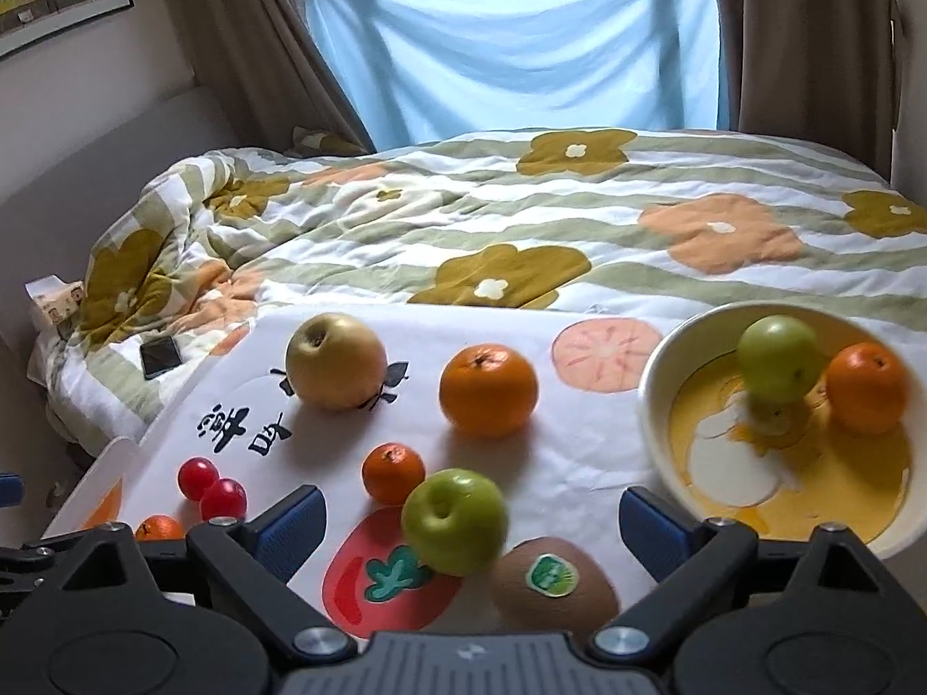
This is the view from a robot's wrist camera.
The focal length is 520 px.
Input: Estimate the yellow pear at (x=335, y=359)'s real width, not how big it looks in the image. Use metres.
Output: Approximately 0.07m.
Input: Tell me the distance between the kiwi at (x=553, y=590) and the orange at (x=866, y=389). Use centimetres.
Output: That's roughly 21cm.
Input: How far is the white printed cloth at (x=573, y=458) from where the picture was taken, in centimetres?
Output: 29cm, roughly.
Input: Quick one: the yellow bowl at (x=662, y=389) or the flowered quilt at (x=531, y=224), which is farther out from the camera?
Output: The farther one is the flowered quilt.
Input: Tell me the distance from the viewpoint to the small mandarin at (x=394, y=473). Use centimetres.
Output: The camera is 28cm from the small mandarin at (x=394, y=473).
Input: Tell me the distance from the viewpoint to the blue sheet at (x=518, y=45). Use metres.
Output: 1.33m from the camera.
